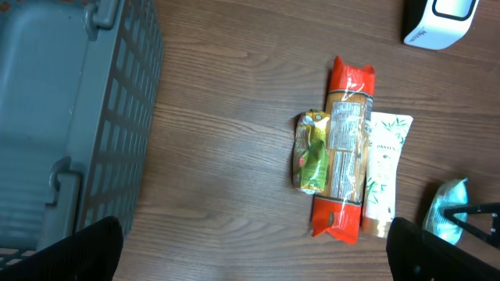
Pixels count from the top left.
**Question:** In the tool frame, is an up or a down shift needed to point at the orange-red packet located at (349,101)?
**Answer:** down

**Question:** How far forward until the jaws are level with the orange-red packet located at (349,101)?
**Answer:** 33.5 cm

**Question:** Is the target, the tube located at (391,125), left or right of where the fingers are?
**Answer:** right

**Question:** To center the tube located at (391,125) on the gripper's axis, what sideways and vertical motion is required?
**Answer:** right: 24.5 cm; down: 9.7 cm

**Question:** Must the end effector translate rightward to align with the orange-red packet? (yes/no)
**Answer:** yes

